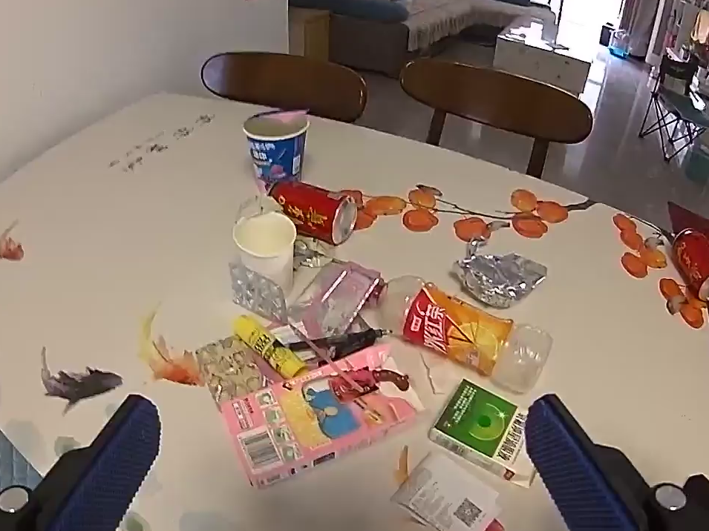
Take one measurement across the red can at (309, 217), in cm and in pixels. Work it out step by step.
Real size ≈ 6.4 cm
Edge pixels: (304, 235), (318, 187)
Size in the image = √((318 - 304)² + (235 - 187)²) = 50 px
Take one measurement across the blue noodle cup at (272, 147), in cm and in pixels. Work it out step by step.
Real size ≈ 8.0 cm
Edge pixels: (250, 151), (305, 143)
Size in the image = √((305 - 250)² + (151 - 143)²) = 56 px
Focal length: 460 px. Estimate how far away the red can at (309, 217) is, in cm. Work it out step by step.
Depth = focal length × real size / size in the image = 460 × 6.4 / 50 = 58.9 cm
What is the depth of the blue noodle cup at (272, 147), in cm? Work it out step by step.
Depth = focal length × real size / size in the image = 460 × 8.0 / 56 = 65.7 cm
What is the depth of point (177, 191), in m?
0.70
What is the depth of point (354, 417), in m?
0.41
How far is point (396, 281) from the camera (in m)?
0.48
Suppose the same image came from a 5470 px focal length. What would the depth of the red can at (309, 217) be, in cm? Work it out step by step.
Depth = focal length × real size / size in the image = 5470 × 6.4 / 50 = 700.2 cm
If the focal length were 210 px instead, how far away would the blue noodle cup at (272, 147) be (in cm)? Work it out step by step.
Depth = focal length × real size / size in the image = 210 × 8.0 / 56 = 30.0 cm
